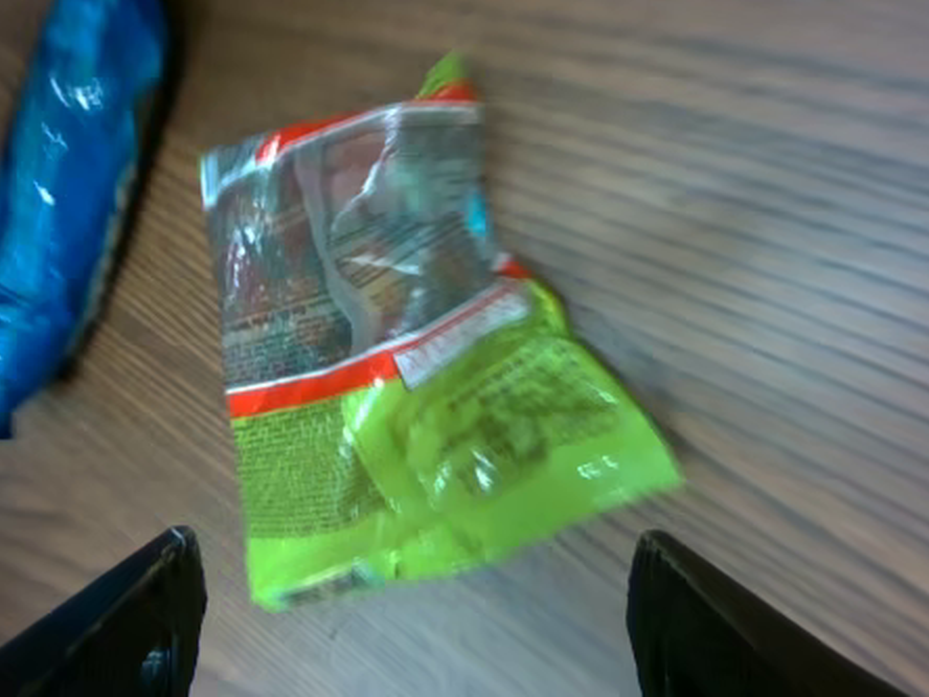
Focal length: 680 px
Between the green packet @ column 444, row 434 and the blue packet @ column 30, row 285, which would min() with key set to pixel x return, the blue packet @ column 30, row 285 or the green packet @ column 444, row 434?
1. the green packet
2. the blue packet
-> 2.
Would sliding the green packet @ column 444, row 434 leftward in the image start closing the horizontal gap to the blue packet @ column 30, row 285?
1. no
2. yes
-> 2.
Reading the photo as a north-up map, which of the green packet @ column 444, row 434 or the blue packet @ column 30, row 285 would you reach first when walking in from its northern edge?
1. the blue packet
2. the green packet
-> 1.
